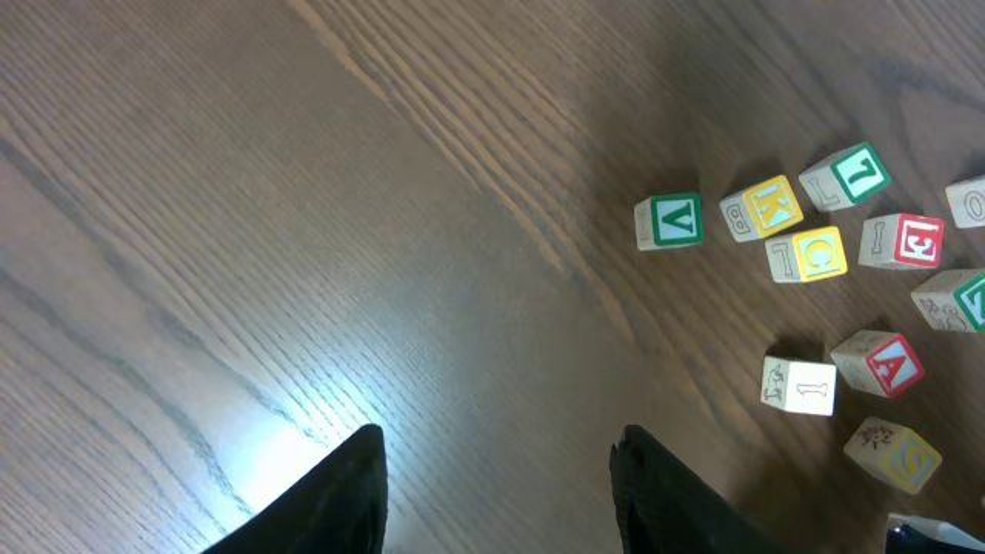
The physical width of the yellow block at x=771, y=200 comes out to 2.9 cm.
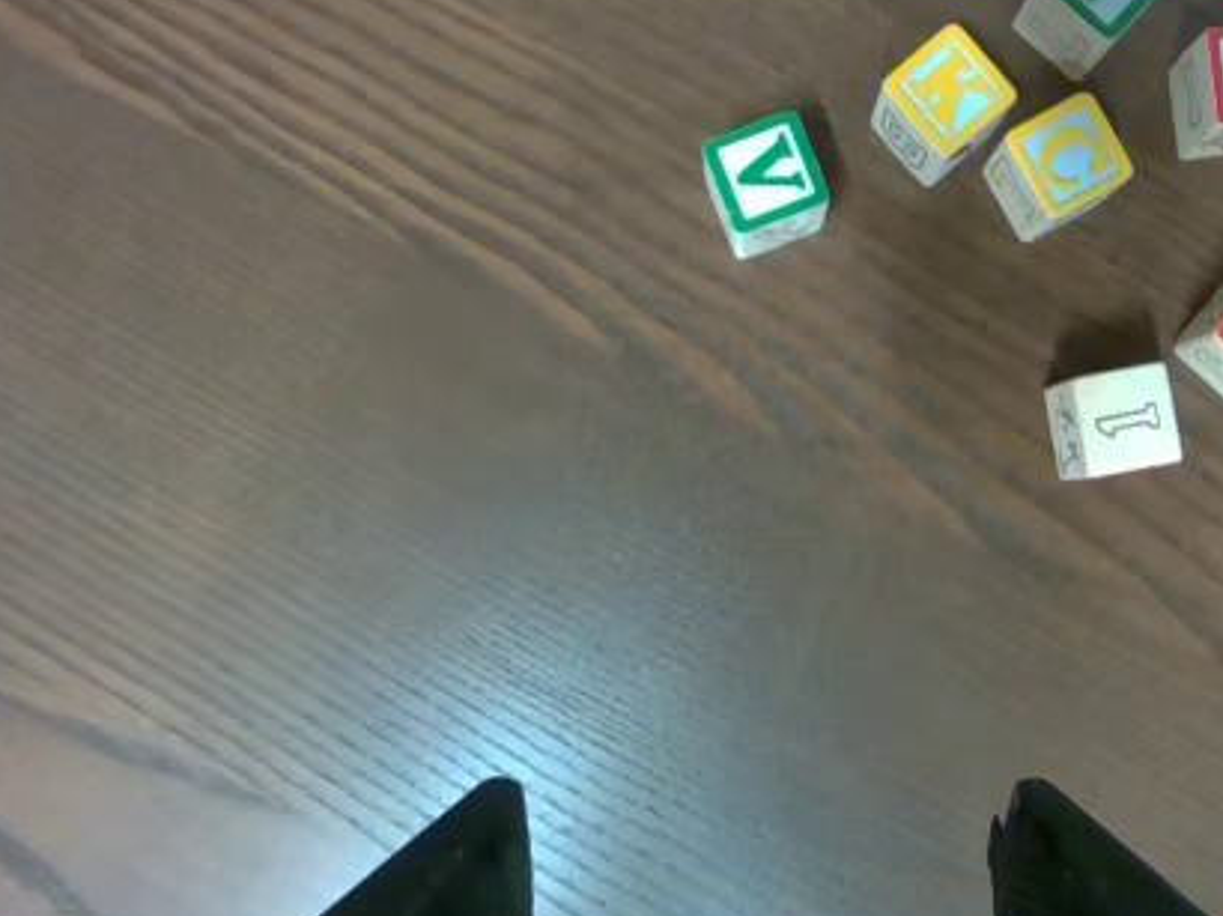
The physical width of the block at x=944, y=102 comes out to 3.8 cm.
